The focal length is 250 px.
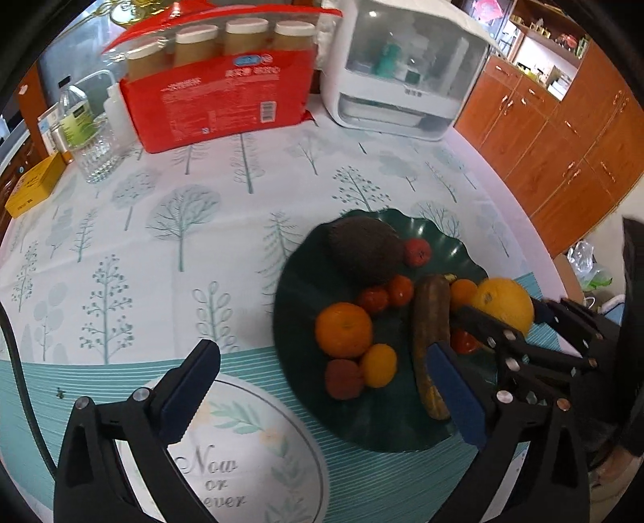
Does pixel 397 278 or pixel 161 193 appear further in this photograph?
pixel 161 193

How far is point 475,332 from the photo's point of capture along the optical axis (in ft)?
0.449

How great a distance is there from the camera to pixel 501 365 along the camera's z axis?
0.317ft

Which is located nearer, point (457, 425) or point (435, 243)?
point (457, 425)

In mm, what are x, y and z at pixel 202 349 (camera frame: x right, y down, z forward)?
(-51, 33, 95)

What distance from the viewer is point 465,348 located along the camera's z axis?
7.86 inches

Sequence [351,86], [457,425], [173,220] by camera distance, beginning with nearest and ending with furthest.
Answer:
1. [457,425]
2. [173,220]
3. [351,86]

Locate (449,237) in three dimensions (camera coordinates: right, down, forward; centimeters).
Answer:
(15.2, -4.1, 26.3)

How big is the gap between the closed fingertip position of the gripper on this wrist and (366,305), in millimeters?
87

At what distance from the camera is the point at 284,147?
335 mm

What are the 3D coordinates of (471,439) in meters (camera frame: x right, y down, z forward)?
(0.052, 0.058, 0.059)

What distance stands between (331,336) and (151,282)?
0.189 metres

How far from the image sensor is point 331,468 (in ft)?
0.530

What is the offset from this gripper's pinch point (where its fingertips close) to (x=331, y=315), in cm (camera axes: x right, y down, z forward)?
(0.8, -0.2, 5.7)

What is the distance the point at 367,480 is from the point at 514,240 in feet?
1.350

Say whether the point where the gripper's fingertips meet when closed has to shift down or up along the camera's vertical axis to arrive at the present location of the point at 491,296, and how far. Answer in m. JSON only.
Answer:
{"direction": "up", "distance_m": 0.018}

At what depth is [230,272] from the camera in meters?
0.231

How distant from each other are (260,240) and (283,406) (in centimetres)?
16.4

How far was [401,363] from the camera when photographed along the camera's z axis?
20.6 centimetres

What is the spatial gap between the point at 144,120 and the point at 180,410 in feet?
1.227

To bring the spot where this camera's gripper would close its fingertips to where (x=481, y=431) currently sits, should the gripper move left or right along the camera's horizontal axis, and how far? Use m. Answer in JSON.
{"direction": "right", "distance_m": 0.052}

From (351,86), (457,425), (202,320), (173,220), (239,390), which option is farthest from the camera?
(351,86)

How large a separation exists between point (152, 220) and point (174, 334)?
14.8cm

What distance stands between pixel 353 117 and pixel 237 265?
0.333 m

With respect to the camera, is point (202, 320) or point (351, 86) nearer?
point (202, 320)

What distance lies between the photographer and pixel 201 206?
26.4cm

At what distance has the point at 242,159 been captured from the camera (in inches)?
12.21
